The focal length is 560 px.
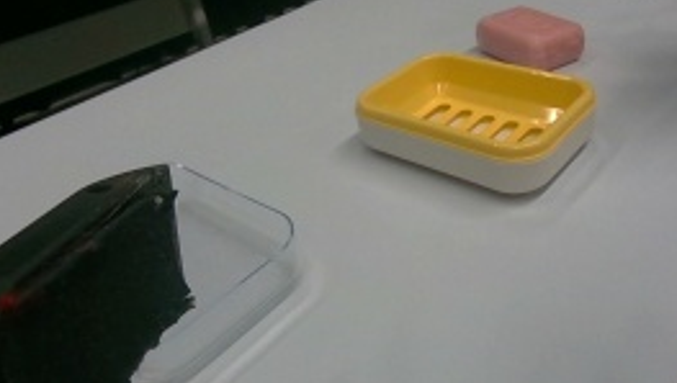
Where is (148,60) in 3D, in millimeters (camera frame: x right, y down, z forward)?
(-662, -464, 2022)

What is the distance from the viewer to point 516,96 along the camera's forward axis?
0.345 m

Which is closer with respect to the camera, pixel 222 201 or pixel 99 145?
pixel 222 201

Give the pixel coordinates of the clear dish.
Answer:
(230,273)

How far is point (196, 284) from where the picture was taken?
289mm

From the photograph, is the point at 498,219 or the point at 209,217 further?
the point at 209,217

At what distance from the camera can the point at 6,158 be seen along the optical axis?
449 millimetres

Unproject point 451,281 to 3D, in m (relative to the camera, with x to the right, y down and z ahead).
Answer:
(0.053, 0.042, 0.256)

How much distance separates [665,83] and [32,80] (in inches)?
72.63

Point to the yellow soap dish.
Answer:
(480,119)

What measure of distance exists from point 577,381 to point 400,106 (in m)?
0.214

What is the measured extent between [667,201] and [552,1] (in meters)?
0.331

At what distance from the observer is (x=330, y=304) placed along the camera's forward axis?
259 millimetres

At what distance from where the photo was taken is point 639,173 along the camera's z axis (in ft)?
0.959

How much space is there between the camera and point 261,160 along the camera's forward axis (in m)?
0.378

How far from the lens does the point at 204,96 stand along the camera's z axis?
0.479m

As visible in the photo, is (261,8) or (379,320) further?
(261,8)

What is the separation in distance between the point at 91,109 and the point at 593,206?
0.413 metres

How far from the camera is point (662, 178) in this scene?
285mm
